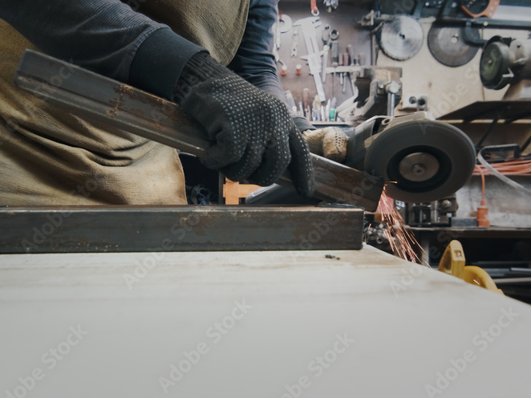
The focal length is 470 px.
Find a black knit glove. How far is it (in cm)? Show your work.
Location: (244, 126)
Edges: (184, 70), (311, 193)
Size in pixels = √((311 - 184)² + (193 - 70)²) = 177 px
True size ≈ 19.7 cm
Distance from the camera = focal length × true size / size in pixels = 470 × 19.7 / 177 = 52.3 cm
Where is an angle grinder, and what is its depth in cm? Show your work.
Location: (400, 160)
Edges: (246, 198), (474, 147)
Size in pixels = √((474 - 246)² + (198 - 147)²) = 234 px
True size ≈ 33.2 cm
Distance from the camera = focal length × true size / size in pixels = 470 × 33.2 / 234 = 66.7 cm
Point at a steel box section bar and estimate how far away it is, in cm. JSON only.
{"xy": [144, 228], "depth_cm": 51.2}
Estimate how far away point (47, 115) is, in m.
0.657
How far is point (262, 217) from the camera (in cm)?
52.5
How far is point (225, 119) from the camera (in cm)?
50.1
